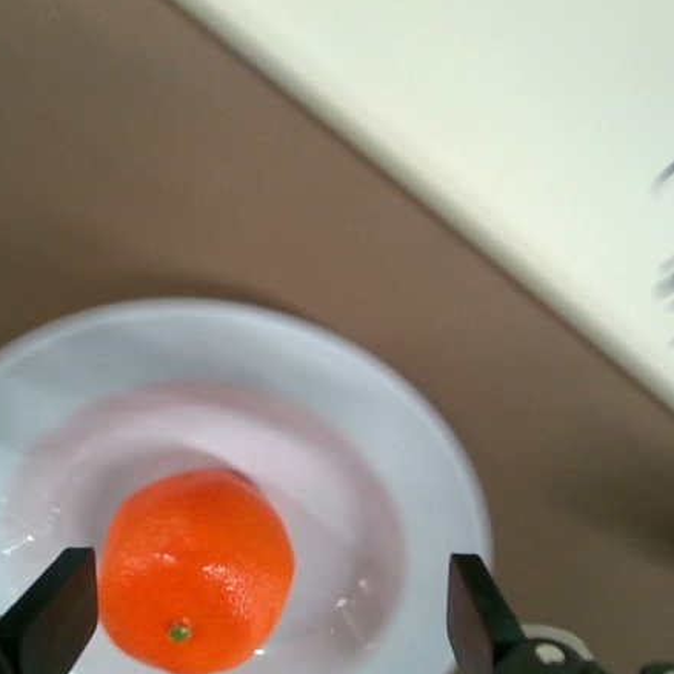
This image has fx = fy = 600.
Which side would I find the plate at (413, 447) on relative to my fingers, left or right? Pretty sure it's right.
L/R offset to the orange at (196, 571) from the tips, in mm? About 27 mm left, I think.
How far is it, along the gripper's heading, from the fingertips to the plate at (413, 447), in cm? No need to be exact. Roughly 5 cm ahead of the tips.
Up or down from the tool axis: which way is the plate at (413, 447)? It's up in the gripper's frame.
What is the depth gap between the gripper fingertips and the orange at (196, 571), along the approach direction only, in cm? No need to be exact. Approx. 3 cm.
